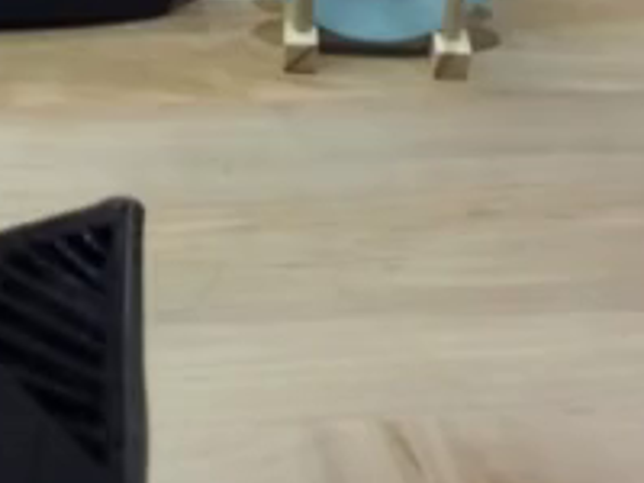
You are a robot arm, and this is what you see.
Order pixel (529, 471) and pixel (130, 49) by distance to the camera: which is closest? pixel (529, 471)
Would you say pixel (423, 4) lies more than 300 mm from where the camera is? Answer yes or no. yes
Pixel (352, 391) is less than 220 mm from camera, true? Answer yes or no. no
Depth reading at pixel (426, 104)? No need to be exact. 527 mm
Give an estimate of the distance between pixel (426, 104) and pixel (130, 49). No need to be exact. 140 mm
